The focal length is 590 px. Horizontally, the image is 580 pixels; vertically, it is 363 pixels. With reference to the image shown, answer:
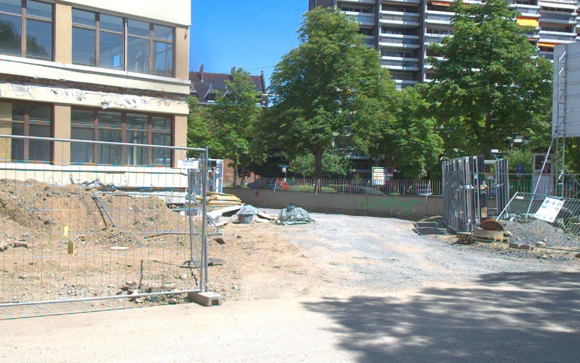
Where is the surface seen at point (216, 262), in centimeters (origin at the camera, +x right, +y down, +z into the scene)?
(-141, 150, 1136)

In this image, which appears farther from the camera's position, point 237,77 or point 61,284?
point 237,77

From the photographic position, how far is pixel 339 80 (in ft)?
129

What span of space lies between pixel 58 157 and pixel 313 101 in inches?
721

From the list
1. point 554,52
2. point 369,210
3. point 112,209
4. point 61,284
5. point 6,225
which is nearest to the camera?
point 61,284

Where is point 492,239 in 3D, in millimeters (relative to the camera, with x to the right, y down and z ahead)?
(5543, 1515, 16200)

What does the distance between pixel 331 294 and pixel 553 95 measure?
18.8 metres

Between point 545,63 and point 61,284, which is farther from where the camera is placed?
point 545,63

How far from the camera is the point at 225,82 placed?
48464 millimetres

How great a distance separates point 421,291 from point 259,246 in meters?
6.40

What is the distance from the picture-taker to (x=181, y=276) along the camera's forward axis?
993 centimetres

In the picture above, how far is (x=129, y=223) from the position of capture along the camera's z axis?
1623cm

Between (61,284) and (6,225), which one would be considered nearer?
(61,284)

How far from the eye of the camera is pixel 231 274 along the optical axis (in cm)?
1036

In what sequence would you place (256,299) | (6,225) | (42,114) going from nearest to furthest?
(256,299)
(6,225)
(42,114)

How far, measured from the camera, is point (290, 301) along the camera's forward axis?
8154mm

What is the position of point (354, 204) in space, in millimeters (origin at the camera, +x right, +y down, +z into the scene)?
(3586, 1210, 32856)

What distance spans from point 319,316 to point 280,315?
0.47m

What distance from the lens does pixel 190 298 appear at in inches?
319

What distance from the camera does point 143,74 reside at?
32876 millimetres

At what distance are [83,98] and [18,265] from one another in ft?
56.7

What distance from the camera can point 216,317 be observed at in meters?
7.06

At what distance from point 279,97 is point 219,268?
97.9 ft
